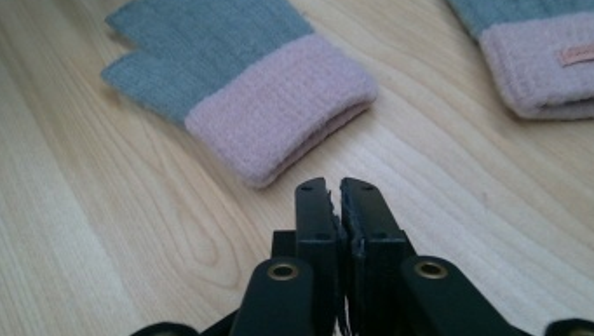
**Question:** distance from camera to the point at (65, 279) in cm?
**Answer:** 15.6

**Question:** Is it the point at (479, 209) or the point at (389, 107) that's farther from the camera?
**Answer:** point at (389, 107)

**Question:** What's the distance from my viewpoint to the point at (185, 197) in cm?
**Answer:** 17.1

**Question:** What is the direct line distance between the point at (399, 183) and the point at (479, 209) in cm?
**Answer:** 3.5

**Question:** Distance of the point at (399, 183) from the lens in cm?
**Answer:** 16.6

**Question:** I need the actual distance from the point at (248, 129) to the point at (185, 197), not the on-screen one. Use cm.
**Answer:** 4.2

